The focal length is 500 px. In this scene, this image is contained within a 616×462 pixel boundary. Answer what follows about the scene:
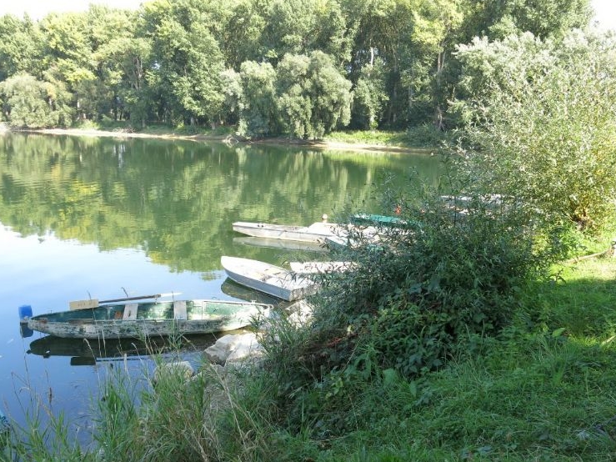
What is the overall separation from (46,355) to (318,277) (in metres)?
6.85

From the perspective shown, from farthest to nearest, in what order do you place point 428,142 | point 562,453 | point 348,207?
point 428,142 → point 348,207 → point 562,453

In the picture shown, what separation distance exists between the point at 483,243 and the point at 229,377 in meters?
3.27

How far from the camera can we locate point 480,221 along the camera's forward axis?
5730 millimetres

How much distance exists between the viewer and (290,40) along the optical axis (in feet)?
173

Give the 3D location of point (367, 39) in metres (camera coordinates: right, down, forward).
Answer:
(6.57, -21.21, 56.01)

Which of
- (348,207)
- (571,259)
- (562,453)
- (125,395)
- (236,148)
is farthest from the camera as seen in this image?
(236,148)

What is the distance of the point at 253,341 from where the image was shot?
9427 millimetres

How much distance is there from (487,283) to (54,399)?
7.04 meters

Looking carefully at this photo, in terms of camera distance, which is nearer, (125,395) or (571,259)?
(125,395)

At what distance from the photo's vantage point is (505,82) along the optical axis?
12.4 m

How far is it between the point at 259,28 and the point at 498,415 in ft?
192

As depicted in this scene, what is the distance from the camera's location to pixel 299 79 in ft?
153

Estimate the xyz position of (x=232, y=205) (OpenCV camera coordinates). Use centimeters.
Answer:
(-369, -125, 2489)

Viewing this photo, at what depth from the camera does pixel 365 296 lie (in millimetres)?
5590

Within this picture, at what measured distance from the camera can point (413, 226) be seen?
580cm

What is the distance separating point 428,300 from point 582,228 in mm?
6016

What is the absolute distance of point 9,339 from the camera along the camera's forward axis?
10438mm

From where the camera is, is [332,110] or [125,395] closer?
[125,395]

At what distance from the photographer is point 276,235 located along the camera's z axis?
1881 cm

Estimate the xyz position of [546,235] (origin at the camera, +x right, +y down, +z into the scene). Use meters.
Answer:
(3.24, 0.06, 6.77)

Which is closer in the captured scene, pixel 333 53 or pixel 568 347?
pixel 568 347

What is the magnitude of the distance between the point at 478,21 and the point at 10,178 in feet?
129
